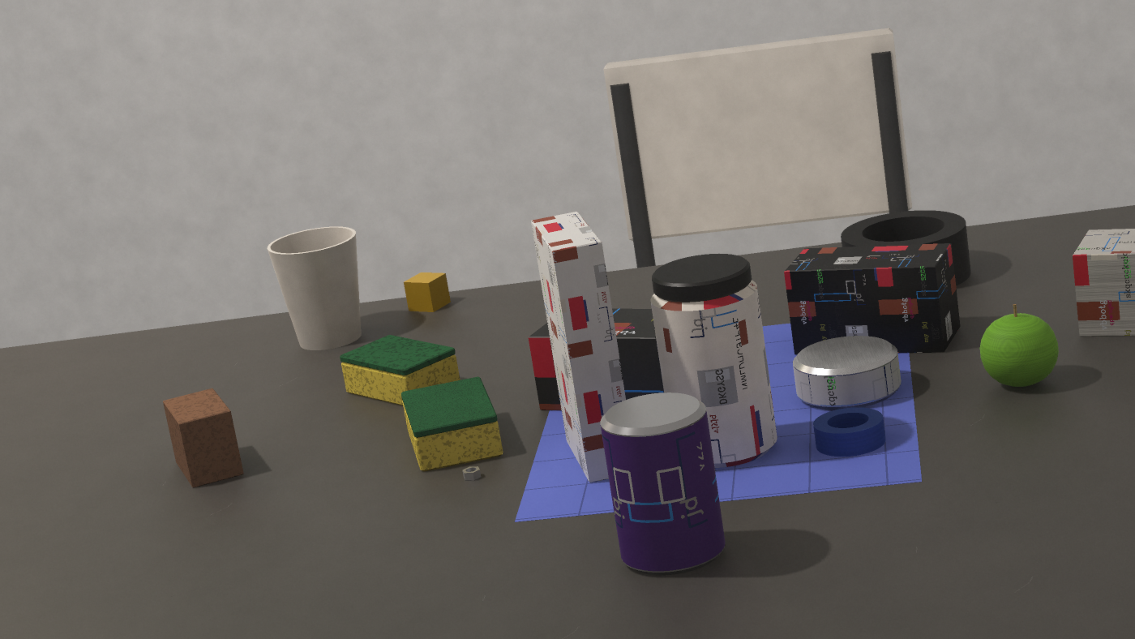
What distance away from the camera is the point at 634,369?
1.923 meters

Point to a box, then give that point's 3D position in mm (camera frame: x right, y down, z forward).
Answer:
(580, 332), at (9, 10, 1769)

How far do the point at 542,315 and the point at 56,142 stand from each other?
2746mm

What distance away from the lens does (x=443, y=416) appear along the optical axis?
6.212ft

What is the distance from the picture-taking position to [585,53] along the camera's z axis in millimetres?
4565

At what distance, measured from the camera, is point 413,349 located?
2071 millimetres

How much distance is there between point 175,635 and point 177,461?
1.134ft

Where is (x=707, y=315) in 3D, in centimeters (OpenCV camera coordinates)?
(10.4, -0.3, 175.0)

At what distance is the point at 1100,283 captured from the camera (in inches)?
75.87

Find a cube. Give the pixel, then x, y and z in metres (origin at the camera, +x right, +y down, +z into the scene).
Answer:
[426,292], at (-0.138, -0.027, 2.290)

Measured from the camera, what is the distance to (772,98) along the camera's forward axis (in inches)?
133.65

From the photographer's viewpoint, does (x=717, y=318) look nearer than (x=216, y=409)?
Yes

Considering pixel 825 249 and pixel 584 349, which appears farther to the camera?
pixel 825 249

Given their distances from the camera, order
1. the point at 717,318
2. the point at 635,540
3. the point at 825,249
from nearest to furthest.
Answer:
1. the point at 635,540
2. the point at 717,318
3. the point at 825,249

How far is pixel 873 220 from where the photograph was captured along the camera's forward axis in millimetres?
2196

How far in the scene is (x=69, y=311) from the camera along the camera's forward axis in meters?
4.876

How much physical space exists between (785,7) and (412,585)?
2973 millimetres

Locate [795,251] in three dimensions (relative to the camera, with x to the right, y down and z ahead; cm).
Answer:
(22.4, -6.7, 230.3)

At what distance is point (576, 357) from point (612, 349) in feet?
0.094
